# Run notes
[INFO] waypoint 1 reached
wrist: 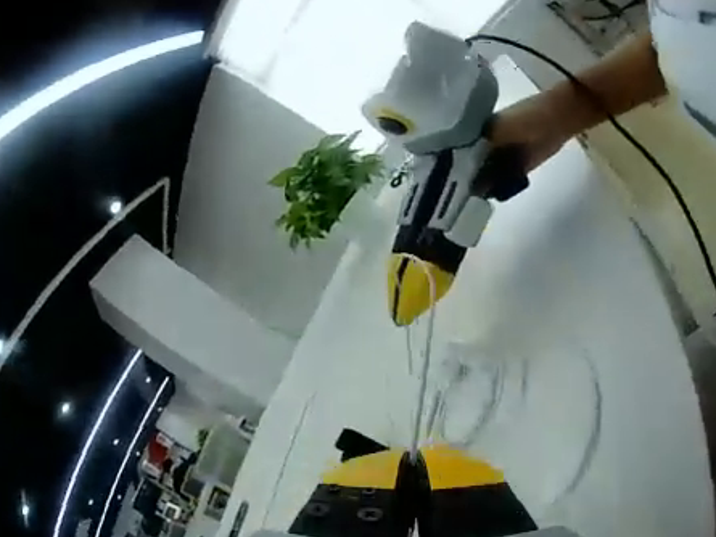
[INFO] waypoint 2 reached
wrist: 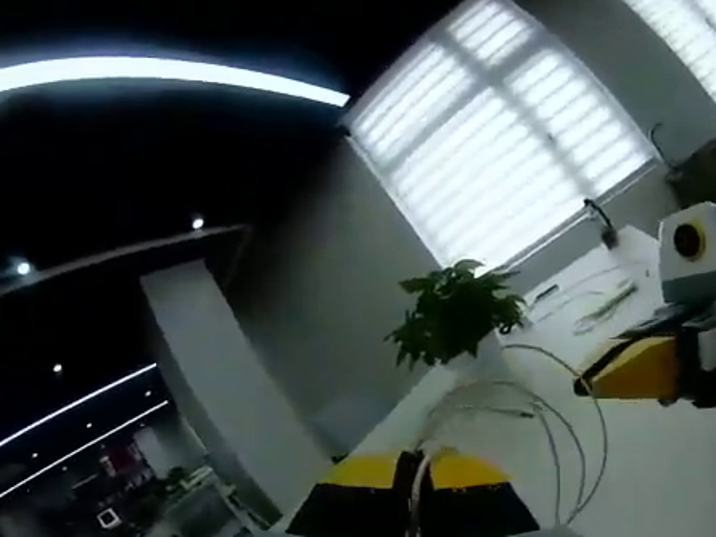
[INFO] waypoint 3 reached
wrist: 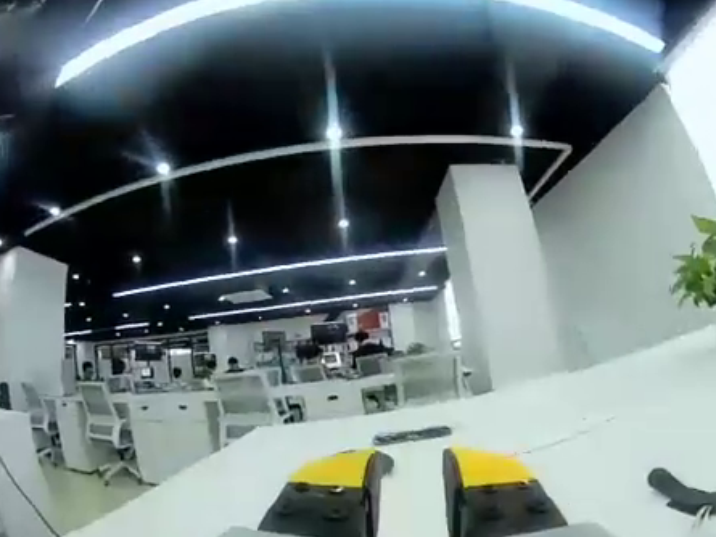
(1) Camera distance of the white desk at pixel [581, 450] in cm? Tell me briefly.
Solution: Its depth is about 30.6 cm.
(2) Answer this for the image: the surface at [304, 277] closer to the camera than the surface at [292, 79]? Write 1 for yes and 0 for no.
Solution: 0
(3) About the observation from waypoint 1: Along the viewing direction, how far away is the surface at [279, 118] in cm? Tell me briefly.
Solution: It's about 246.0 cm away.
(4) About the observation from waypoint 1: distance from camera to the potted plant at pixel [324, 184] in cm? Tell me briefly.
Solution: 91.2 cm from the camera.
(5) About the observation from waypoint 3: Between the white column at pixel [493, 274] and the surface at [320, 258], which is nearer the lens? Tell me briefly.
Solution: It's the white column at pixel [493, 274].
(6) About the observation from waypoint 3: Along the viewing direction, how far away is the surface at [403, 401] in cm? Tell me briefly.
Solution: Around 207.6 cm.
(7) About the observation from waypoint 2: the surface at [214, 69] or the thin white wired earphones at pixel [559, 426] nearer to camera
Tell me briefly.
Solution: The thin white wired earphones at pixel [559, 426].
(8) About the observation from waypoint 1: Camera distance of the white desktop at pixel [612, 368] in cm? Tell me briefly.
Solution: About 11.9 cm.
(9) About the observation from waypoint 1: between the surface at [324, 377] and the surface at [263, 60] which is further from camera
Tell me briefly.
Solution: It would be the surface at [263, 60].
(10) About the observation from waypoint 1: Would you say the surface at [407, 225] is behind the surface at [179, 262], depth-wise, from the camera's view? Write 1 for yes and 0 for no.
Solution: 0
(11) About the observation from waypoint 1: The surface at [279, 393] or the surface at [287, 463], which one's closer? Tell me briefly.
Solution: It looks like the surface at [287, 463] is nearer.
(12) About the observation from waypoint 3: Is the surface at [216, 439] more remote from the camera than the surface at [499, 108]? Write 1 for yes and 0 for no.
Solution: 0
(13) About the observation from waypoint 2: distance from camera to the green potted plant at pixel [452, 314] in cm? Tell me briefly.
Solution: 81.1 cm, roughly.
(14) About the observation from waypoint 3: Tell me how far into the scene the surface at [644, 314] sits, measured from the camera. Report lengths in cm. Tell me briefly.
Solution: Roughly 213.3 cm.
